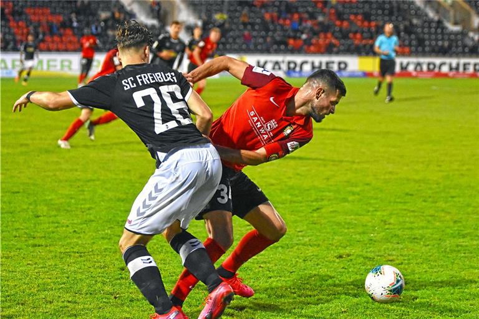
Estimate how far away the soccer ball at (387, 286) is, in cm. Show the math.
Endpoints: (364, 283), (404, 283)
Physical size ≈ 30.2 cm
Apparent size = 404 - 364 = 40 px
Focal length ≈ 690 px
Distance = focal length * physical size / apparent size = 690 * 30.2 / 40 = 521.0 cm
